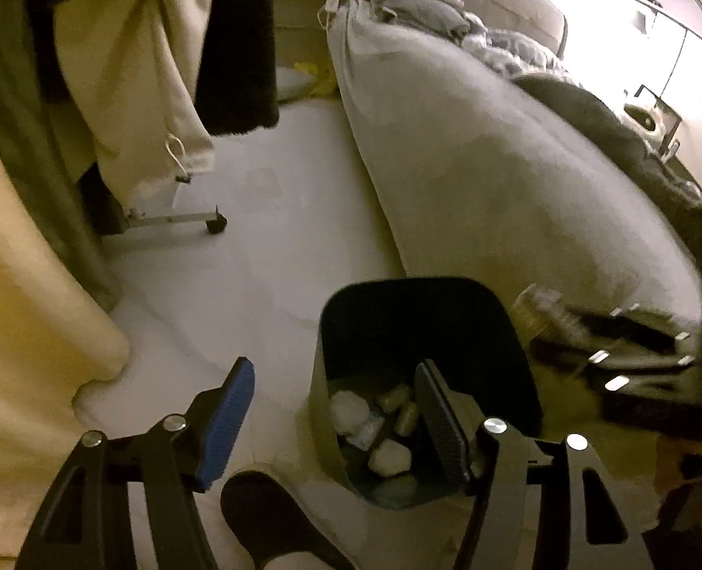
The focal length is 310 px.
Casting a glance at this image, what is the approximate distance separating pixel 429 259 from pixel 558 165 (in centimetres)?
25.8

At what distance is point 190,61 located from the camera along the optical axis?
260 millimetres

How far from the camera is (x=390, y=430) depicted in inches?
18.07

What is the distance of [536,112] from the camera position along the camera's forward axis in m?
0.419

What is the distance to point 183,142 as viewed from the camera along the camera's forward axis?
1.030ft

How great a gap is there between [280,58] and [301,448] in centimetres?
171.8

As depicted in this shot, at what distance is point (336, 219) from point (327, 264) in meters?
0.145

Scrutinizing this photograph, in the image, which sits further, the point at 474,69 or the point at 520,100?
the point at 474,69

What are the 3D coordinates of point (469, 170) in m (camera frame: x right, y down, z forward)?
(0.170, -0.163, 0.395)

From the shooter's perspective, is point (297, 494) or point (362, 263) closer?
point (297, 494)

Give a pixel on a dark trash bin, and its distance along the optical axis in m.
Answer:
(437, 304), 0.371 m

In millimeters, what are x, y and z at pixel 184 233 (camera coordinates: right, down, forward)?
(-392, -122, 642)

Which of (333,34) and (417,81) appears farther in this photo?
(333,34)

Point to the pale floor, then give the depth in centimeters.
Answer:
(247, 304), 57.9 centimeters

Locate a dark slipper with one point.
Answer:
(276, 523)

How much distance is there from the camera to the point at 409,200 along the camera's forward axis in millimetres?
555

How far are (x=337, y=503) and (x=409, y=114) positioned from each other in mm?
740

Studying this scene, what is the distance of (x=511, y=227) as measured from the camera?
0.321m

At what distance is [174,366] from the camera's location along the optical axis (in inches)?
18.77

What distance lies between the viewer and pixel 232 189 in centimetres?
75.2

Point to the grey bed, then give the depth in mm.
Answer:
[511,179], 326 mm
